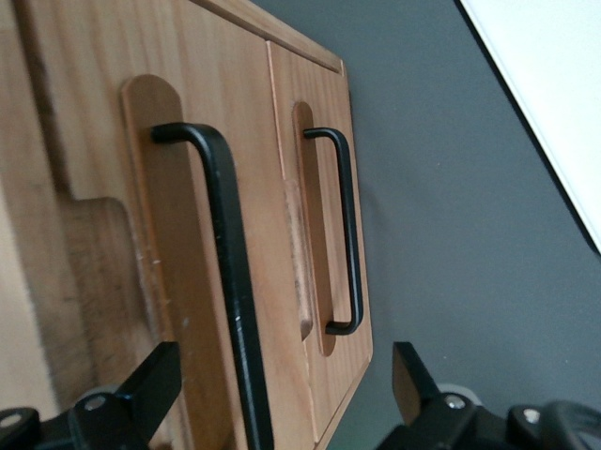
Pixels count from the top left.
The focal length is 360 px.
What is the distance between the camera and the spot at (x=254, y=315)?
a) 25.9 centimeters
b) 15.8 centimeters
b
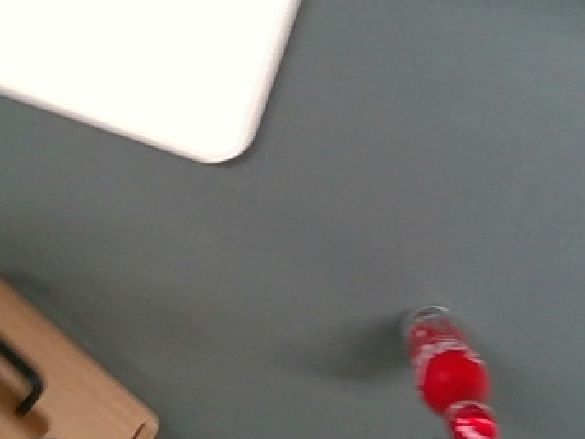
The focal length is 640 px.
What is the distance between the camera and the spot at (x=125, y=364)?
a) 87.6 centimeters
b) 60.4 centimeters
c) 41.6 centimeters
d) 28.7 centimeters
b
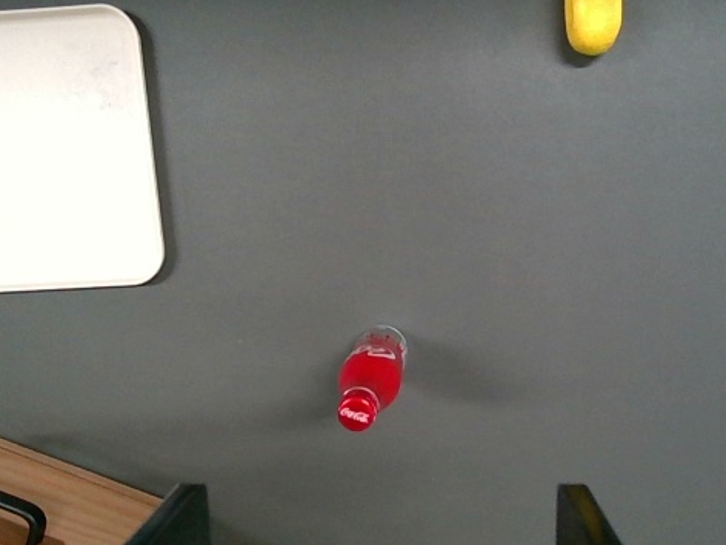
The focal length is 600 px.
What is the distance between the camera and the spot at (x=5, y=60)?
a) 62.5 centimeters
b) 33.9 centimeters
a
